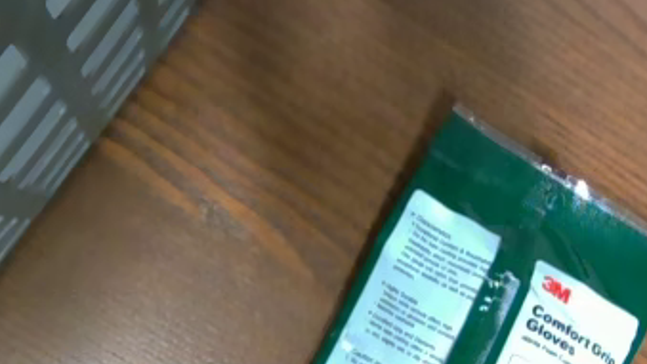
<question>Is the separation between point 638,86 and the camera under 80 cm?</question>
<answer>Yes</answer>
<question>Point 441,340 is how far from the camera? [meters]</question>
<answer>Looks like 0.281 m.</answer>
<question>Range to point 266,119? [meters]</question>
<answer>Approximately 0.302 m.</answer>
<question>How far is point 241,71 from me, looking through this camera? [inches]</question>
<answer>Around 12.0 in.</answer>
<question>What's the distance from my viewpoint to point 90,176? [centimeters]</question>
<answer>It's about 28.4 cm away.</answer>
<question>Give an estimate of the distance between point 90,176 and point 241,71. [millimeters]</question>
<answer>approx 86 mm</answer>
